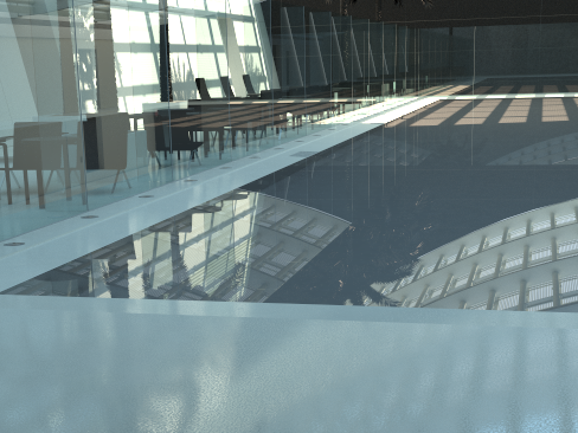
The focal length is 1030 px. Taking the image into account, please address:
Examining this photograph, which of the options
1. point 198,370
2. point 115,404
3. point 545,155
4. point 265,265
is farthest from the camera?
point 545,155

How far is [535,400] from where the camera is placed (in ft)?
15.6

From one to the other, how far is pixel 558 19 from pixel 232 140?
93.7 feet

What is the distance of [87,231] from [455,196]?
14.6ft

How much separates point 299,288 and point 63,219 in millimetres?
4230

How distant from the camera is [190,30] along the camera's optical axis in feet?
49.1

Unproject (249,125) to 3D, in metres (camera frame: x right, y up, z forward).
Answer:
(-0.69, 1.53, 18.03)

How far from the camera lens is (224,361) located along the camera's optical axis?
18.0 ft

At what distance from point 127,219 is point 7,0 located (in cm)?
254

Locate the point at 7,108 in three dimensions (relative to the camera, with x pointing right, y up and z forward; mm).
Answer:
(-2647, 1009, 9786)

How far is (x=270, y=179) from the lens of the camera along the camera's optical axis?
1472 centimetres

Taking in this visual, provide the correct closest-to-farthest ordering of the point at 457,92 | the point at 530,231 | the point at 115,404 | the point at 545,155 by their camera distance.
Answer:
the point at 115,404
the point at 530,231
the point at 545,155
the point at 457,92

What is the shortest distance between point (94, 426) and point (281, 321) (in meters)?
2.04

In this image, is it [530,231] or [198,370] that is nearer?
[198,370]

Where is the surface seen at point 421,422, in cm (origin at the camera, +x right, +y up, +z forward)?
(58, -91, 448)

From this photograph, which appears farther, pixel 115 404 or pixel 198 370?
pixel 198 370

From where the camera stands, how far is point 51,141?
10.7 meters

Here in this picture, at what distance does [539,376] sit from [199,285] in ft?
10.5

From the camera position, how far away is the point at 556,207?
11.2 metres

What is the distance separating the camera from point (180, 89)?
14.6 meters

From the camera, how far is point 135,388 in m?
5.05

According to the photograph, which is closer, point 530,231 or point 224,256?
point 224,256

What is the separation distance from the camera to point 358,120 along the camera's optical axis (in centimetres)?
2783
